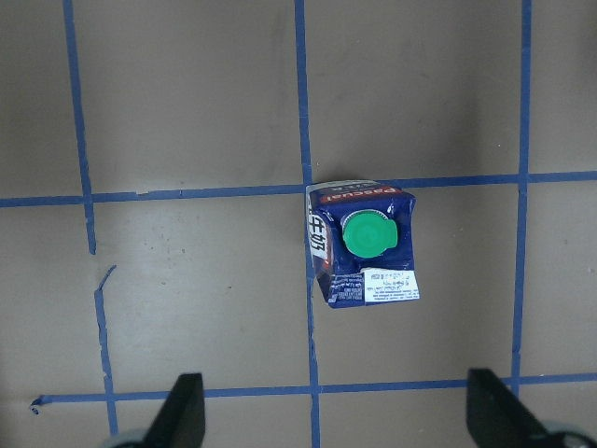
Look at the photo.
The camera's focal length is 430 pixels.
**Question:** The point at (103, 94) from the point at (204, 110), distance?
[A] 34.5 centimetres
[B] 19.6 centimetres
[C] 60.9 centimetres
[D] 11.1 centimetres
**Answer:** D

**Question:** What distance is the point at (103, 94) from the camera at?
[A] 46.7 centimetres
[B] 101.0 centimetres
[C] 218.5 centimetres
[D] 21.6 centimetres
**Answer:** A

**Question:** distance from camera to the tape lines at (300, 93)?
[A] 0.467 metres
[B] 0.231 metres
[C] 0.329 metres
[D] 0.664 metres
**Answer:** A

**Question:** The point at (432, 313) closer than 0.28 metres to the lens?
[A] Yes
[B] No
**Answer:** B

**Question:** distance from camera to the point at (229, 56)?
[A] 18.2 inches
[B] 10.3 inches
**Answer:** A

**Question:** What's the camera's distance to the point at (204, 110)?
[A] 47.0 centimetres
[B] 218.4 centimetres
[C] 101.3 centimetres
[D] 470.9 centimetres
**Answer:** A

